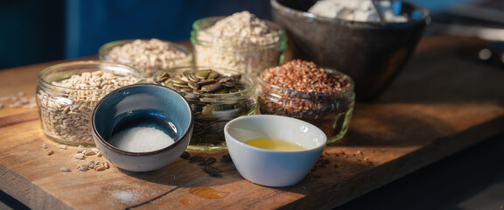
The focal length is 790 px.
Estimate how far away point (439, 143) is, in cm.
81.5
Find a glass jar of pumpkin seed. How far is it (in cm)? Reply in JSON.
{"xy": [211, 100], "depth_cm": 71.3}
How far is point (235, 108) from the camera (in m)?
0.726
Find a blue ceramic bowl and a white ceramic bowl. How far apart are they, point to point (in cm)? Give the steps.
Blue ceramic bowl: pixel (139, 124), depth ≈ 69.6 cm
White ceramic bowl: pixel (273, 159), depth ≈ 65.1 cm
Difference in the image plane ≈ 11.9 cm
Depth difference = 69.6 - 65.1 = 4.5 cm
Total distance = sqrt(difference in the image plane^2 + depth difference^2) = sqrt(11.9^2 + 4.5^2) = 12.7 cm
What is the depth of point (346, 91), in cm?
77.1
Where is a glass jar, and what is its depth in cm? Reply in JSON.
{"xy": [77, 96], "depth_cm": 70.5}
